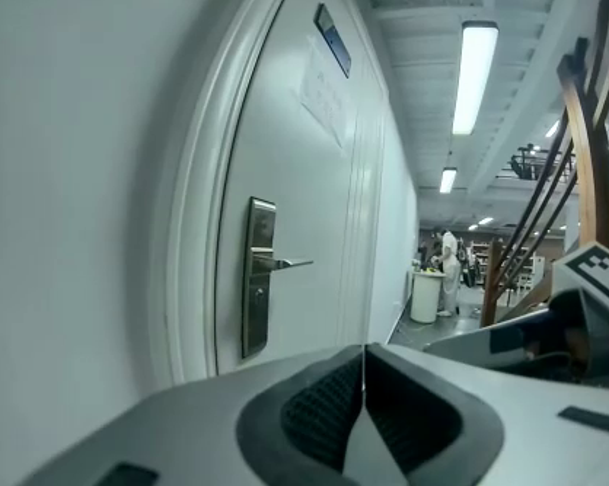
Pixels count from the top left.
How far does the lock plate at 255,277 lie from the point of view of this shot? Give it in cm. 45.2
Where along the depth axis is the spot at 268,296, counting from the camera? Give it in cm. 48.8
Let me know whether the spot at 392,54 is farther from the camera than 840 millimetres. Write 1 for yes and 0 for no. 1
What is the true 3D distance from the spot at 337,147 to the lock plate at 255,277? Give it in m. 0.532
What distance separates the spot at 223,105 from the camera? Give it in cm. 34.0
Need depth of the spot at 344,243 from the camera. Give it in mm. 864
